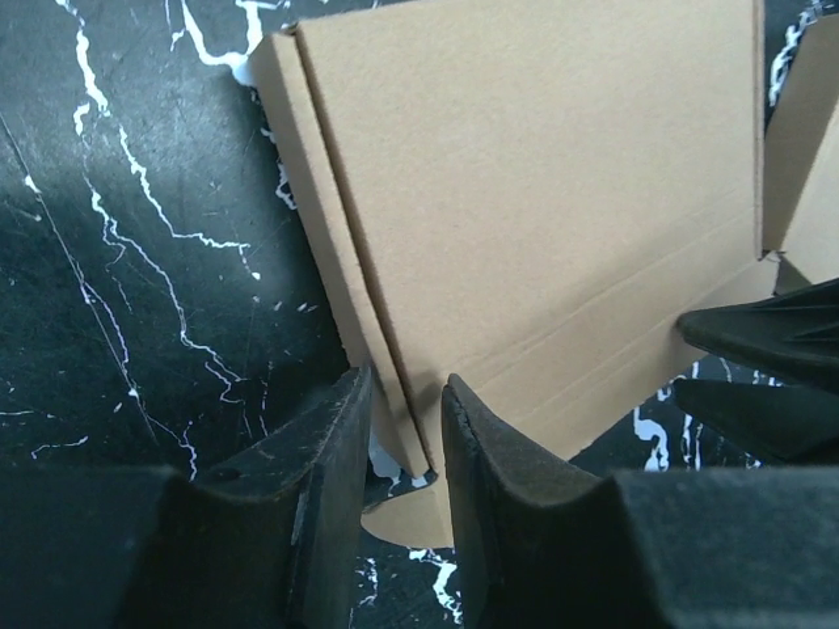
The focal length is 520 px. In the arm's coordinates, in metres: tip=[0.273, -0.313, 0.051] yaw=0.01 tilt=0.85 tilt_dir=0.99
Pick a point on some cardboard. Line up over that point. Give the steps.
Cardboard: at (526, 177)
Going straight down, the gripper lands at: (402, 382)
Offset right in the image ≈ 0.043 m
Offset up in the image ≈ 0.060 m
Image right, in the arm's axes = (cos(yaw), sin(yaw)) = (cos(0.01), sin(0.01)) = (1.000, 0.010)
Image up, in the arm's axes = (-sin(yaw), cos(yaw)) = (-0.010, 1.000)
Move = offset right × image right + offset up × image up = 0.043 × (1.000, 0.010) + 0.060 × (-0.010, 1.000) = (0.042, 0.060) m
Target = tip + move = (0.273, -0.313) + (0.042, 0.060) = (0.315, -0.253) m
Length of the move = √(0.042² + 0.060²) = 0.073 m
Lined up before the move (within 0.02 m)? 0.073 ≥ 0.02, so no
